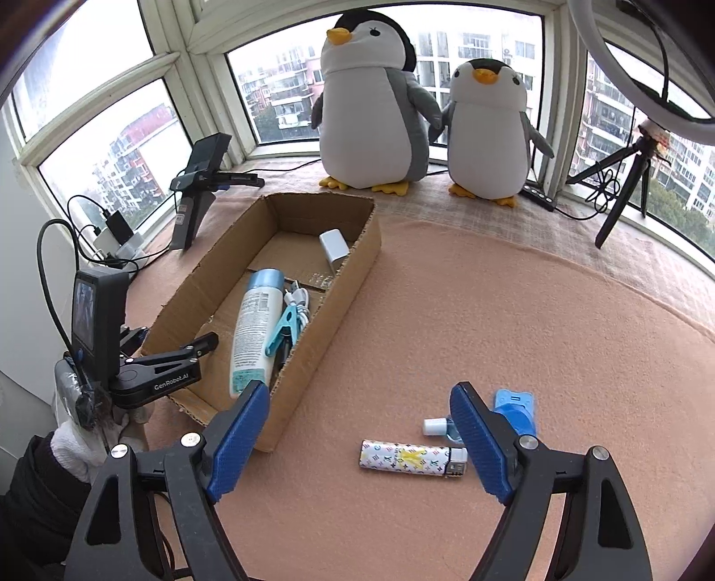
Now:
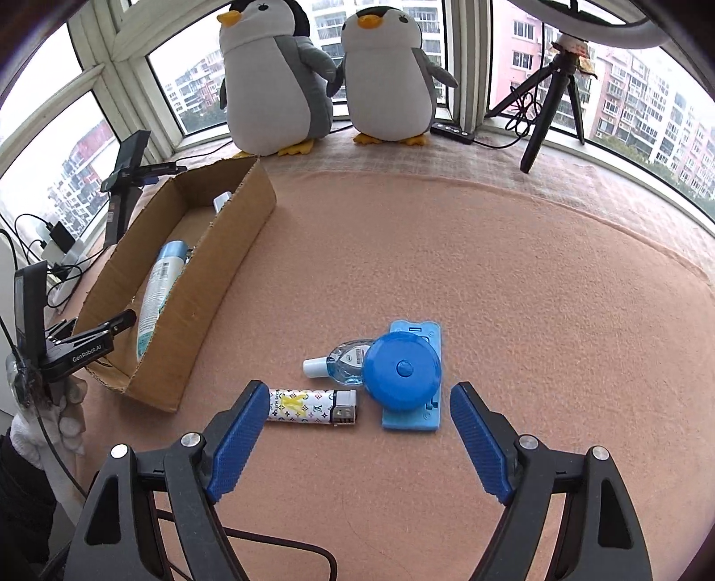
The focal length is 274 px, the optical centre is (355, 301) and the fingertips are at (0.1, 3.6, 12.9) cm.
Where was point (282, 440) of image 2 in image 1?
[394, 488]
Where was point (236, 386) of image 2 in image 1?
[347, 436]
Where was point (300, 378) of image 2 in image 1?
[415, 434]
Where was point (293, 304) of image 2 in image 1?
[408, 361]
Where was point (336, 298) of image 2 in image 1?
[449, 362]
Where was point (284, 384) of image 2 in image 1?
[399, 438]
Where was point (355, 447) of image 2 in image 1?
[458, 494]
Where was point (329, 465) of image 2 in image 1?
[434, 510]
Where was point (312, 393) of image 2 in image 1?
[430, 450]
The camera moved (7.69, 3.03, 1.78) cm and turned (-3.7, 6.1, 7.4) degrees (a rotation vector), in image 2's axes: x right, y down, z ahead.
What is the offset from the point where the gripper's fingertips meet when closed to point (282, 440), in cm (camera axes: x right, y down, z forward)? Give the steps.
In image 1: (394, 488)
Lens distortion: too large to triangulate
Depth by eye ≈ 16.8 cm
Right of the camera ≈ -5.1 cm
Down from the camera ≈ 9.7 cm
From the fingertips = (right, down, depth) - fingertips = (-5.1, 9.7, 16.8) - (0.1, 3.6, 12.9) = (-5.2, 6.1, 3.9) cm
Between the fingers? no
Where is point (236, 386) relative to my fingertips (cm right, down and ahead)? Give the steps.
In image 1: (347, 436)
Lens distortion: too large to triangulate
Depth by eye ≈ 19.0 cm
Right of the camera ≈ -9.2 cm
Down from the camera ≈ 6.6 cm
From the fingertips = (right, down, depth) - fingertips = (-9.2, 6.6, 19.0) - (0.1, 3.6, 12.9) = (-9.3, 3.0, 6.1) cm
Between the fingers? no
